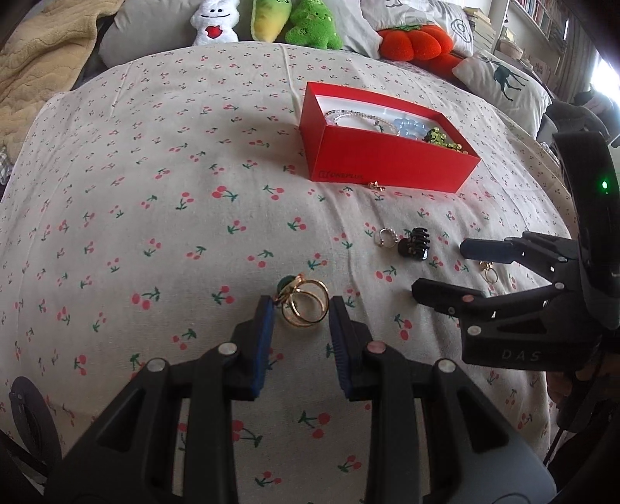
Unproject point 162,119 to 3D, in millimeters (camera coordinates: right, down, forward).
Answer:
(-161, -146, 219)

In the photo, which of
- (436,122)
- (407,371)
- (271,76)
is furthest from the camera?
(271,76)

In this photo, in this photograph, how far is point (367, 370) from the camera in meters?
0.069

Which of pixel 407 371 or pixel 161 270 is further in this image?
pixel 161 270

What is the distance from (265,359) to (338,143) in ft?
0.501

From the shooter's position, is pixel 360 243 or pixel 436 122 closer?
pixel 360 243

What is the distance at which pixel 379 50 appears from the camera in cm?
61.1

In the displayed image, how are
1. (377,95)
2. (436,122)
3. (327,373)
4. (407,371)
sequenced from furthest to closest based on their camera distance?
(436,122), (377,95), (327,373), (407,371)

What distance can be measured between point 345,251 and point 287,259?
0.129 ft

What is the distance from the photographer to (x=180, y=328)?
11.2 centimetres

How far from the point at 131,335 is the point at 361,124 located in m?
0.248

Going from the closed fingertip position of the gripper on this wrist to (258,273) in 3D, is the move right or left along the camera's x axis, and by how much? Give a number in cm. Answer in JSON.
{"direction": "left", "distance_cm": 2.4}

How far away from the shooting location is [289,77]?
1.023 feet

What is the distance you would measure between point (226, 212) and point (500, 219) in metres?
0.295

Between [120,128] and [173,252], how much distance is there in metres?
0.226

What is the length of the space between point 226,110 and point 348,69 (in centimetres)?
25.9

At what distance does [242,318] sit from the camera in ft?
0.399

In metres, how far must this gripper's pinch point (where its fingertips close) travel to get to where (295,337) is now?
0.018

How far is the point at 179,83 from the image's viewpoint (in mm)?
270

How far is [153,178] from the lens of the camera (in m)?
0.165

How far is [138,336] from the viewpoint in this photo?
103mm

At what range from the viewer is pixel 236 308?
4.89 inches

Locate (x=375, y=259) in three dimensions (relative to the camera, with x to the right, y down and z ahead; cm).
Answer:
(5.2, 1.0, 15.9)

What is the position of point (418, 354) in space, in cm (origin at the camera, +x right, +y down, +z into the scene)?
(7.2, 6.7, 12.1)

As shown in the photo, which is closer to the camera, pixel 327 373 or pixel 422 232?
pixel 327 373

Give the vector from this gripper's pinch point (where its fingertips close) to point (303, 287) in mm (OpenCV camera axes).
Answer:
(3, -10, 4)

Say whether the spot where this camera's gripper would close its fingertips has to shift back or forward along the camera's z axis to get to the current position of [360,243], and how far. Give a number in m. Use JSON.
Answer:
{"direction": "forward", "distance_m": 0.032}
